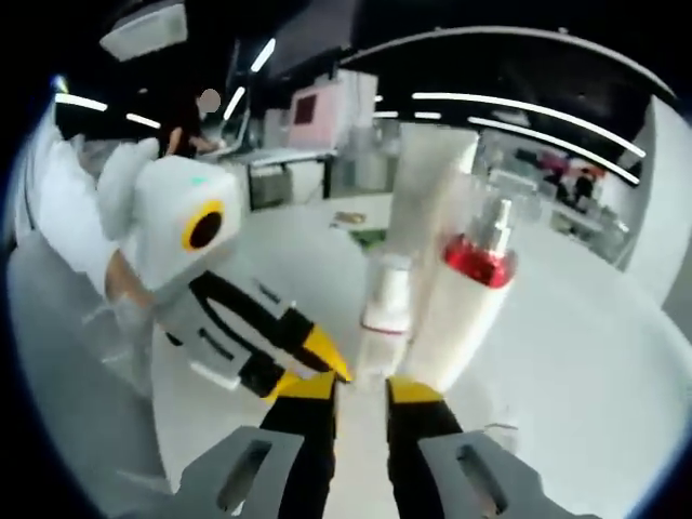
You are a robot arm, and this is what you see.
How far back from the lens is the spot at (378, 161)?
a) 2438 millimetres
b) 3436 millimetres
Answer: b
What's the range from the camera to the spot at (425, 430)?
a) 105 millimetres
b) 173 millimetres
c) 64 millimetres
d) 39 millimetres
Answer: c
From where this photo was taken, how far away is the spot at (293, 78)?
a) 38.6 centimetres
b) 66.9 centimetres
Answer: b
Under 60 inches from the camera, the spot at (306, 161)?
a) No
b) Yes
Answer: b
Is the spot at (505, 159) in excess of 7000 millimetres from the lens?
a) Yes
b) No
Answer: b
